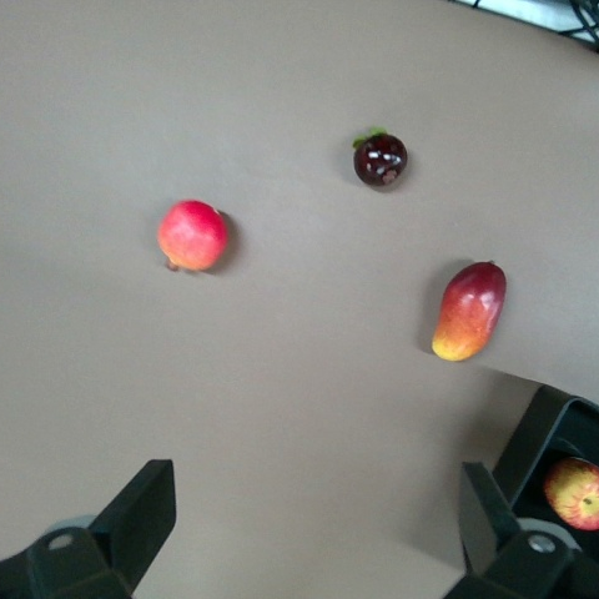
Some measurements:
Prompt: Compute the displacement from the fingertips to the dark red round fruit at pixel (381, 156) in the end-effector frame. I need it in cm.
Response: 4.7 to the right, 19.3 up, 38.9 forward

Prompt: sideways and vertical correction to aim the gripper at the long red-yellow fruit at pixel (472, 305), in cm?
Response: 14.8 to the right, 2.9 up

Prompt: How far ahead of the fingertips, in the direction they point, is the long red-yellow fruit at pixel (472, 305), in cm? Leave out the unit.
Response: 37.6

